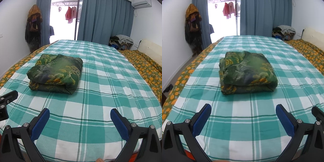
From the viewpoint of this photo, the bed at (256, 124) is 0.21 m away.
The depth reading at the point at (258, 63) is 0.37 m.
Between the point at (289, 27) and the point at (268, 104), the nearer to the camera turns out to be the point at (268, 104).
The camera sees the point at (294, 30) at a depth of 1.60 m.
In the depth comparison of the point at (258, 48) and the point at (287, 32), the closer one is the point at (258, 48).
